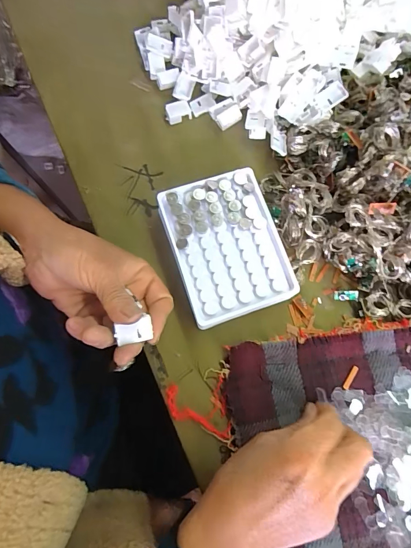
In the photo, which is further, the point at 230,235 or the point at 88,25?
the point at 88,25

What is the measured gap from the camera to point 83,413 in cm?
38.6

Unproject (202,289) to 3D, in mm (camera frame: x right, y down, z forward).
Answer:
(0, 12, 315)

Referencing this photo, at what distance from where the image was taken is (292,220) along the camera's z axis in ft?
1.092

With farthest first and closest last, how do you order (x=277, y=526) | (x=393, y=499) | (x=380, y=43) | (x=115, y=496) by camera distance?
(x=115, y=496) > (x=380, y=43) > (x=393, y=499) > (x=277, y=526)

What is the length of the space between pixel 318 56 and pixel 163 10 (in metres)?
0.203

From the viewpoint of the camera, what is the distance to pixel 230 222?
1.073 feet

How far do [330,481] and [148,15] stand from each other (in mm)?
503

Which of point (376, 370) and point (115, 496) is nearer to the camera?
point (376, 370)

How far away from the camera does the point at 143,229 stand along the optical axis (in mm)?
362

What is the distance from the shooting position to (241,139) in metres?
0.380

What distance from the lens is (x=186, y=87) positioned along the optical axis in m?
0.381

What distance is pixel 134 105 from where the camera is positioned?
39.7 cm

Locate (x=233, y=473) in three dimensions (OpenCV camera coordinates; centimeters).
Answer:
(2.1, 14.0, 25.3)

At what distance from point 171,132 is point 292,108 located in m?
0.130

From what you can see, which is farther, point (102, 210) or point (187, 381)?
point (102, 210)

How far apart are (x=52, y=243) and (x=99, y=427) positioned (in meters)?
0.227

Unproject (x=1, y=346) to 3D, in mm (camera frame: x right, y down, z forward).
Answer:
(-151, 53, 281)

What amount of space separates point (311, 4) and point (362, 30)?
7.5cm

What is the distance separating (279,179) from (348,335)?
0.168 m

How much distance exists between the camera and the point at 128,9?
0.428 metres

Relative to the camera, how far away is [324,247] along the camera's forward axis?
33.5 cm

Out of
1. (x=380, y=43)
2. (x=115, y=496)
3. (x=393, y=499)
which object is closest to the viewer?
(x=393, y=499)
